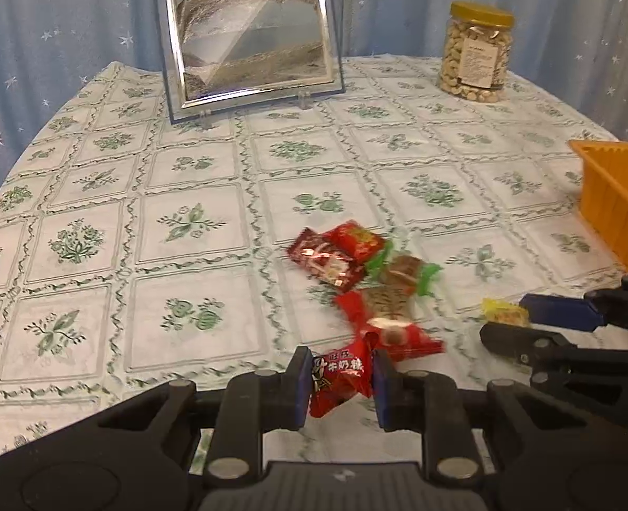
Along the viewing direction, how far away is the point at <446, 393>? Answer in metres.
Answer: The point at <446, 393> sits about 0.087 meters away.
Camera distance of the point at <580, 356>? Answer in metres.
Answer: The depth is 0.132 meters.
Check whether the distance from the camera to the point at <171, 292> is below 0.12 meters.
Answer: no
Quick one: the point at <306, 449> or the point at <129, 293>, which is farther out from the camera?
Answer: The point at <129, 293> is further away.
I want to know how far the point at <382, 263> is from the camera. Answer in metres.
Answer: About 0.245 meters.
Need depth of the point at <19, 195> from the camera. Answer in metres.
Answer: Around 0.317 meters.
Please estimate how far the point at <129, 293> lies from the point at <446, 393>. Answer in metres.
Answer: About 0.217 meters apart.
